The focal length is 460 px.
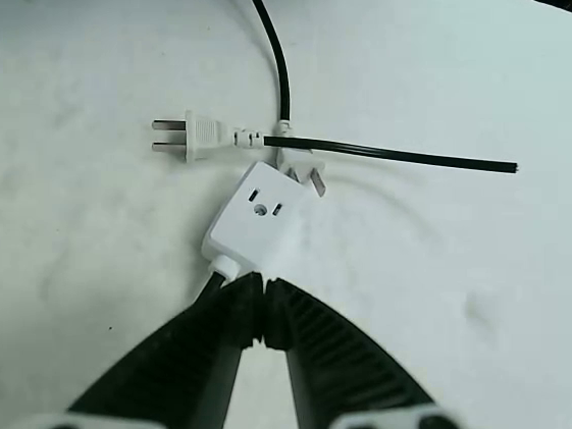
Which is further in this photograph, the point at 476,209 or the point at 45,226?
the point at 476,209

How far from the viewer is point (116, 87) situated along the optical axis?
0.821ft

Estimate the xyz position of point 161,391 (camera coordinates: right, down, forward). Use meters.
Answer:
(-0.024, 0.034, 0.088)

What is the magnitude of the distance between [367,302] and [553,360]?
108 millimetres

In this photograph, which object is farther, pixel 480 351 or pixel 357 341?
pixel 480 351

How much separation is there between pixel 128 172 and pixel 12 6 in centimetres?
12.3

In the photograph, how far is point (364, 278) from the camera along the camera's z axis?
0.23m

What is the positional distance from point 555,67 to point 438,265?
0.25 metres

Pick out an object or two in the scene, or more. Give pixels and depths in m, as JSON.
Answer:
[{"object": "socket", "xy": [258, 215], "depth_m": 0.218}]

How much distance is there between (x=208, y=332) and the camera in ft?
0.36

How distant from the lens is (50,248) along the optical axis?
0.20 meters

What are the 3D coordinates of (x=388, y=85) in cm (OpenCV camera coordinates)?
(7.0, -8.8, 31.6)

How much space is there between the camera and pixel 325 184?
25.6 cm

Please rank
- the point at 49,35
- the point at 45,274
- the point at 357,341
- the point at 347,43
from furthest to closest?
the point at 347,43 > the point at 49,35 > the point at 45,274 > the point at 357,341

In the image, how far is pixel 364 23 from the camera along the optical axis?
342mm

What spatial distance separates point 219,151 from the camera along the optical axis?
240 mm

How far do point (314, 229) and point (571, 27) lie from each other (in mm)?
380

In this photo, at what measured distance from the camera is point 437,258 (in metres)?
0.26
